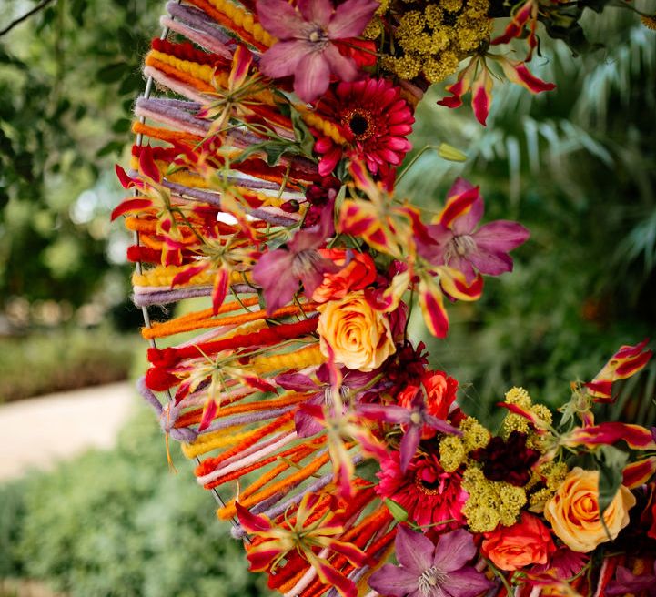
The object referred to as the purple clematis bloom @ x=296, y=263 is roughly 107 mm long.
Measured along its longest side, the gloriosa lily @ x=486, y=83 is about 114 mm.
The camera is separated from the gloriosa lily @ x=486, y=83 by 963 mm.
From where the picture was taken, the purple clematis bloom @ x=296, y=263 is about 868 mm away.
